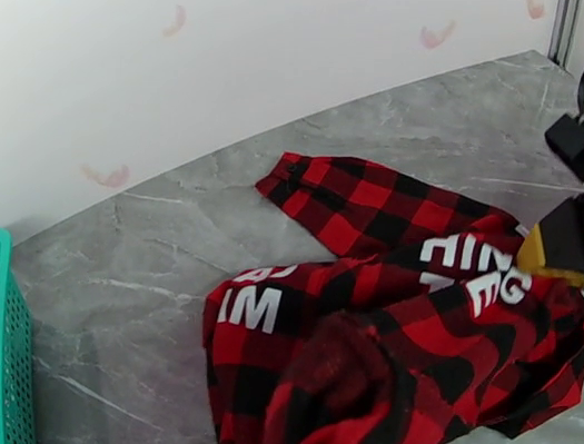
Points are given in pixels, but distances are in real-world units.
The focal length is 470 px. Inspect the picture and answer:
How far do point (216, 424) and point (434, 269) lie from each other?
8.81 inches

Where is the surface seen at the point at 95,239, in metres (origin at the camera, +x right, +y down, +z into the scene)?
(-0.233, 0.017, 0.518)

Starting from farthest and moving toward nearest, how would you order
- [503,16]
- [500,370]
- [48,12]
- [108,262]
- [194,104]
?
1. [503,16]
2. [194,104]
3. [108,262]
4. [48,12]
5. [500,370]

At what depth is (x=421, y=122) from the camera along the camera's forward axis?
0.59 metres

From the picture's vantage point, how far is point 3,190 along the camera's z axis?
0.48m

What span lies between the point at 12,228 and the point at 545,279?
23.29 inches

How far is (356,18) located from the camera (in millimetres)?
546

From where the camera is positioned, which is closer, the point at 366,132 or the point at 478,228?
the point at 478,228

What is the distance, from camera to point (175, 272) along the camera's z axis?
0.47 m

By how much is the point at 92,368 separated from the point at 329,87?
0.45m

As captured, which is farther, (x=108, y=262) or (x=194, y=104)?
(x=194, y=104)

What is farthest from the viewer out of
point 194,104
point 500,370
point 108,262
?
point 194,104

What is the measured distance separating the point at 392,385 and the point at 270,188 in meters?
0.46

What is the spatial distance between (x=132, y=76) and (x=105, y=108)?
48 millimetres

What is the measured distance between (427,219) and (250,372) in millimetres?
242

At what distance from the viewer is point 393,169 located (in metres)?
0.54

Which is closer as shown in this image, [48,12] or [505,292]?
[505,292]

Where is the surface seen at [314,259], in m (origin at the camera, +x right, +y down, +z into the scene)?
(0.022, 0.037, 0.466)

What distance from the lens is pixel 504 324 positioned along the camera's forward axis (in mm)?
326

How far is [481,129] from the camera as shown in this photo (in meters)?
0.58

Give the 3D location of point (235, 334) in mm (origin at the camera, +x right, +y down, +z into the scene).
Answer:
(-49, 96, 395)

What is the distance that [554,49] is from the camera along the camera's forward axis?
72.1cm

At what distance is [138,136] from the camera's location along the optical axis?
529mm
